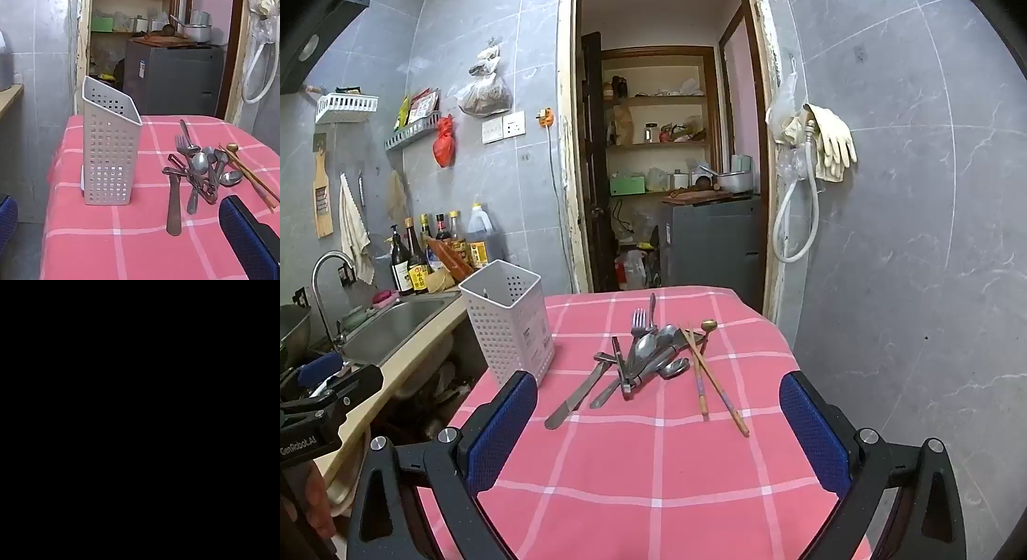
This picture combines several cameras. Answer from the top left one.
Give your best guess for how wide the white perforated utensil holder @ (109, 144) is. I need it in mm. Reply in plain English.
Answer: The white perforated utensil holder @ (109, 144) measures 70 millimeters across.
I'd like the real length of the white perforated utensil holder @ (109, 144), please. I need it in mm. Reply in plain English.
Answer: The longest visible dimension of the white perforated utensil holder @ (109, 144) is 185 millimeters.
